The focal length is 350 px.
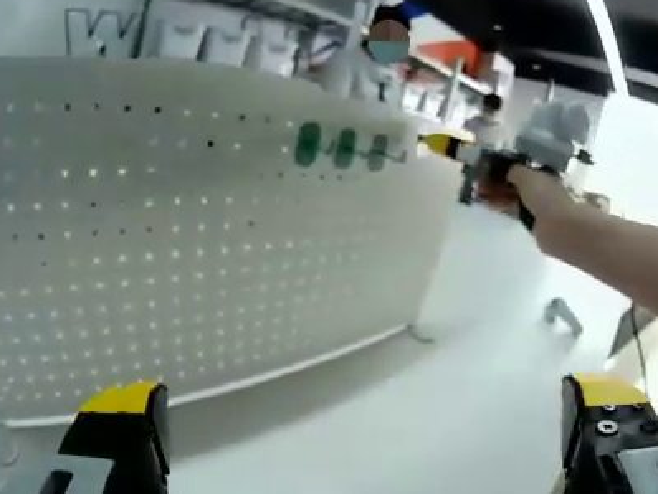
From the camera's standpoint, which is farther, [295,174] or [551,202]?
[295,174]

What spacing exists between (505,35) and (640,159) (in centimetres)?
271.3

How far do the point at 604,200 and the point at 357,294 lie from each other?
3941 millimetres

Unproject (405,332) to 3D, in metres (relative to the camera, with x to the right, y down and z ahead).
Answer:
(0.139, 0.160, 0.625)

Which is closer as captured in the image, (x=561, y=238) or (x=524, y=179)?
(x=561, y=238)

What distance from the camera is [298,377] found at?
47.3cm

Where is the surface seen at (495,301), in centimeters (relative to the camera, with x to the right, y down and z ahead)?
(40.9, 14.2, 79.9)

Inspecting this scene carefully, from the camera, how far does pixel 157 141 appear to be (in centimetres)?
25.5

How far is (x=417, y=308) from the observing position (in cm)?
63.8

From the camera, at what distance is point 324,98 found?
0.332 metres

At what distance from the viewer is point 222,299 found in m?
0.363

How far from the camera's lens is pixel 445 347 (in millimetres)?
596

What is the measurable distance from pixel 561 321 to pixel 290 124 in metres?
0.813

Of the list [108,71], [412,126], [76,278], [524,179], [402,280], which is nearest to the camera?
[108,71]

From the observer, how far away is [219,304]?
0.363 meters

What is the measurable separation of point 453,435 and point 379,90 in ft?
5.188

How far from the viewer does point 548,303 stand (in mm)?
830
